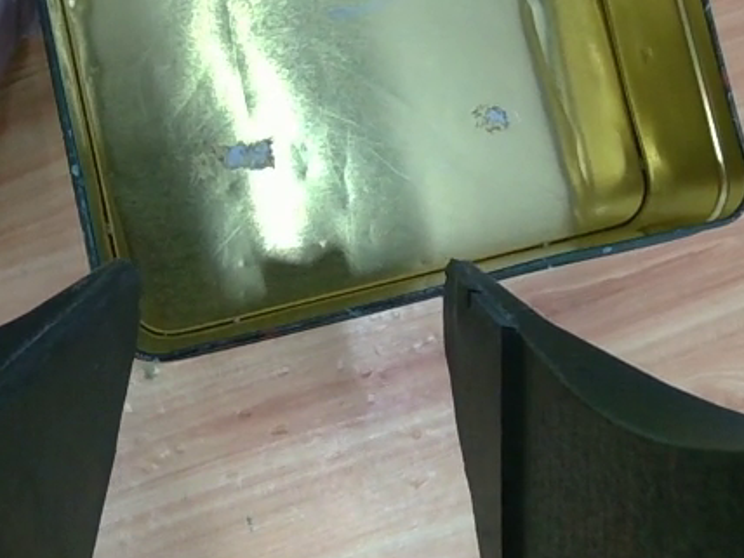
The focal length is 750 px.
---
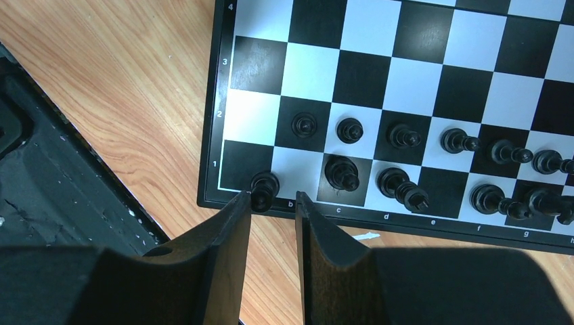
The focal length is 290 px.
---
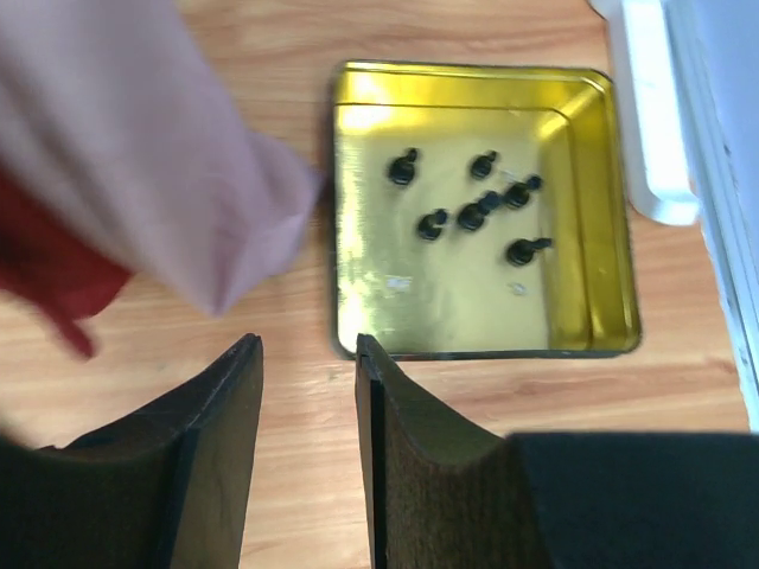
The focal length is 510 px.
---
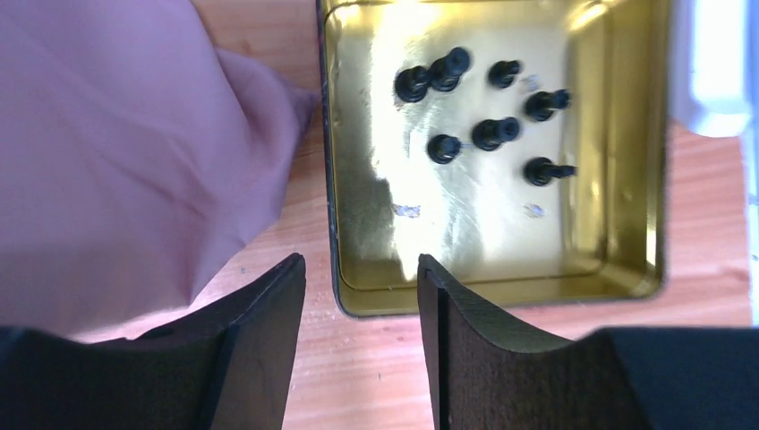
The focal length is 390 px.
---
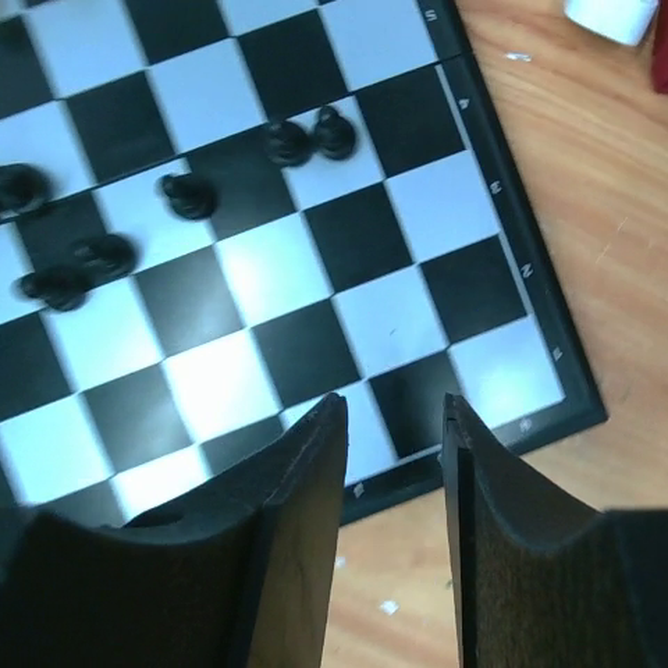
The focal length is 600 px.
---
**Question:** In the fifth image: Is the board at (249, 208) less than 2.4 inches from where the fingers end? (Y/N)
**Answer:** N

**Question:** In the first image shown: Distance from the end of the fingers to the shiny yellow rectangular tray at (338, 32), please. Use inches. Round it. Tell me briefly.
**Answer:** Around 4 inches to the shiny yellow rectangular tray at (338, 32).

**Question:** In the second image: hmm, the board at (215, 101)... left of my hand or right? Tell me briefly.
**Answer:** Left, I think.

